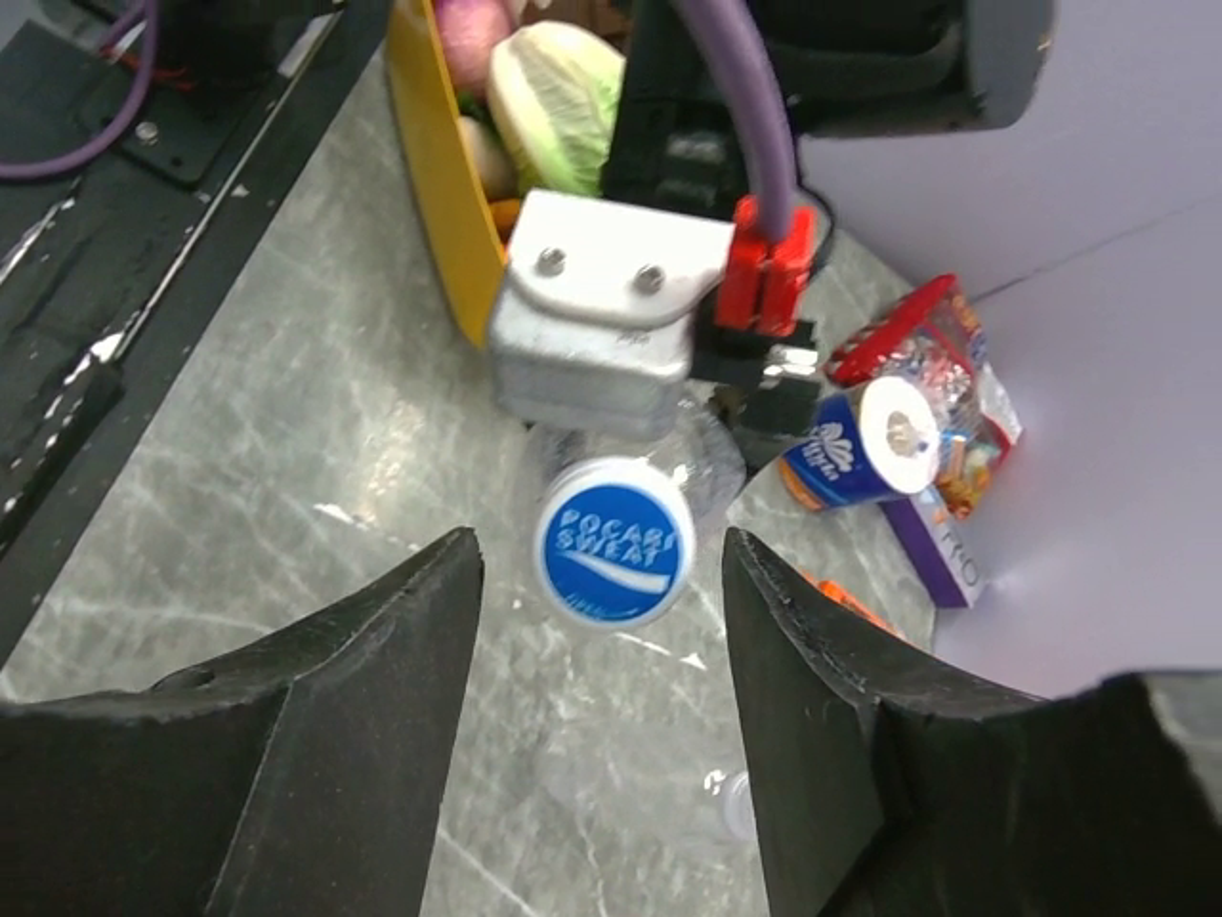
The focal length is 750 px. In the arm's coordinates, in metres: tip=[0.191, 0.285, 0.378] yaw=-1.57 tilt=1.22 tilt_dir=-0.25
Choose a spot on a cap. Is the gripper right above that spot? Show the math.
Cap: pixel (611, 543)
Where the gripper would land: (598, 547)
Offset right in the image ≈ -0.007 m
Offset up in the image ≈ -0.002 m
Image right, in the arm's axes = (cos(yaw), sin(yaw)) = (cos(-1.57), sin(-1.57)) = (0.001, -1.000)
Image up, in the arm's axes = (-sin(yaw), cos(yaw)) = (1.000, 0.001)
Move = offset right · image right + offset up · image up = -0.007 · (0.001, -1.000) + (-0.002) · (1.000, 0.001) = (-0.002, 0.007) m
Goal = tip + move = (0.191, 0.285) + (-0.002, 0.007) = (0.189, 0.292) m
Distance to move = √((-0.002)² + 0.007²) = 0.007 m
Lined up (within 0.02 m)? 0.007 < 0.02, so yes
